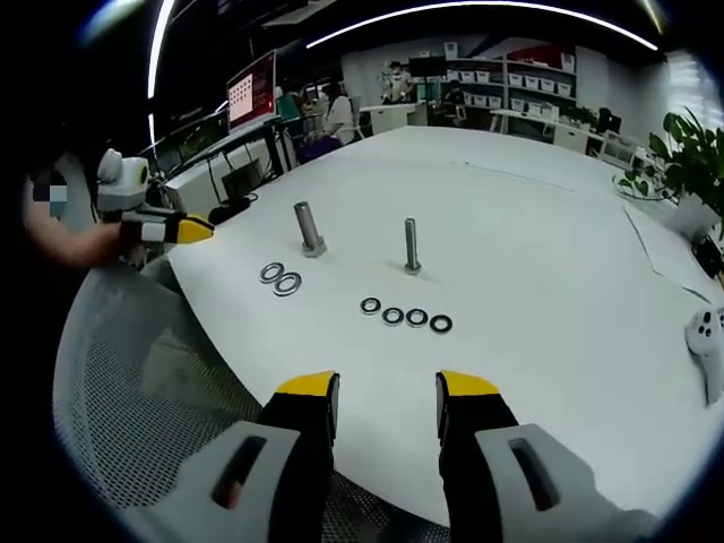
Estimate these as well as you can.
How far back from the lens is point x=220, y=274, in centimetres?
30.1 centimetres
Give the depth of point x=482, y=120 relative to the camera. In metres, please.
3.844 metres
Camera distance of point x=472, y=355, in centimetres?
16.7 centimetres
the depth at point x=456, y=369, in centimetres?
16.1 centimetres
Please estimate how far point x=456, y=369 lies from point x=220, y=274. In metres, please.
0.331 metres
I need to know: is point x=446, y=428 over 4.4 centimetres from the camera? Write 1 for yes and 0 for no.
1
